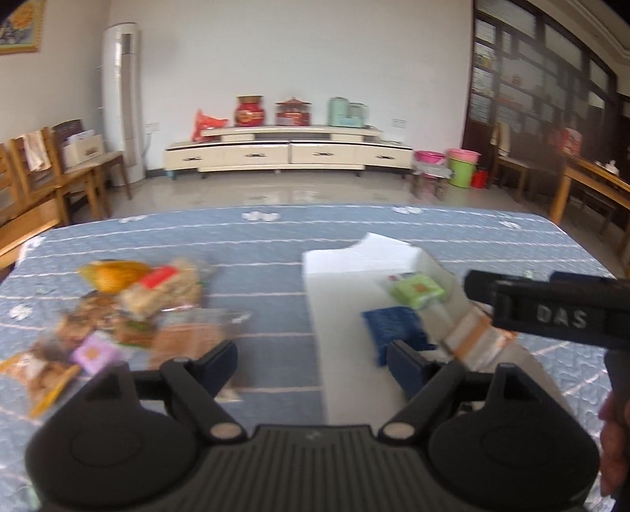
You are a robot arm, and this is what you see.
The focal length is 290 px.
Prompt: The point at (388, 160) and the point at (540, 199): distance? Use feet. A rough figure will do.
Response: 6 feet.

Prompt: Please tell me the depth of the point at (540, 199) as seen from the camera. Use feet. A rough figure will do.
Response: 8 feet.

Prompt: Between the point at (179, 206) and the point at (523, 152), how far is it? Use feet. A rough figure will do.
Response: 11 feet.

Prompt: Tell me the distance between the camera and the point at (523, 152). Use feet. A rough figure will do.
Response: 8 feet.

